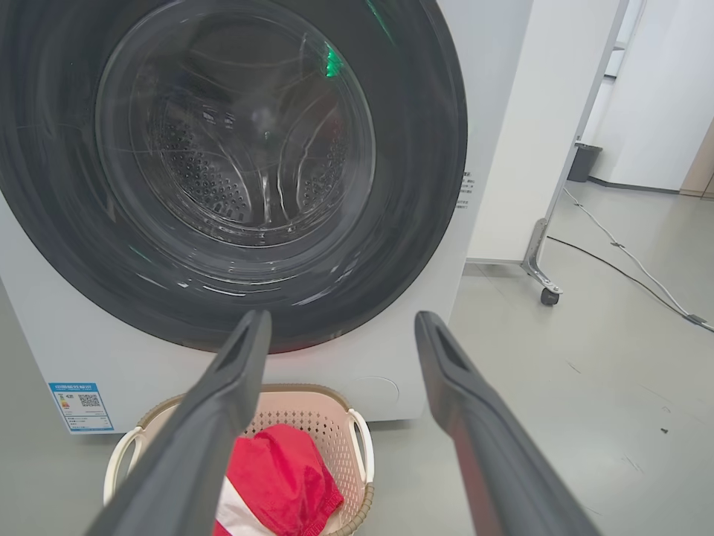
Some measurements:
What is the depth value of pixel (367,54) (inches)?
13.0 in.
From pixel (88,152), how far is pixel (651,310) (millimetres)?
1453 mm.
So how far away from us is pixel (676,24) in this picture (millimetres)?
2138 mm.
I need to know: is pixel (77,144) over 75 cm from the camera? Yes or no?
No.
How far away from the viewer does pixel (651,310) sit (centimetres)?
115.1 cm.
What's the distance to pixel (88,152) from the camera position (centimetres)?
35.8 cm.
